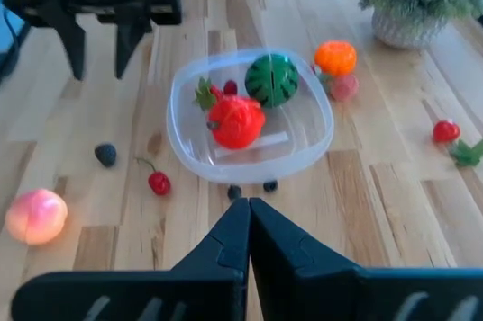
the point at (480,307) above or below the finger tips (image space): below
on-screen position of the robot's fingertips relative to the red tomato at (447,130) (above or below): below
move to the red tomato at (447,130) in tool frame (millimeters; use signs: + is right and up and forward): (+236, -26, +217)
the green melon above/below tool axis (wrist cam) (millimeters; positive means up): +22
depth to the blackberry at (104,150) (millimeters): 335
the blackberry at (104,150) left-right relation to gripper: left
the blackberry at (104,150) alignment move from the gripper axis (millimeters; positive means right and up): (-148, -51)
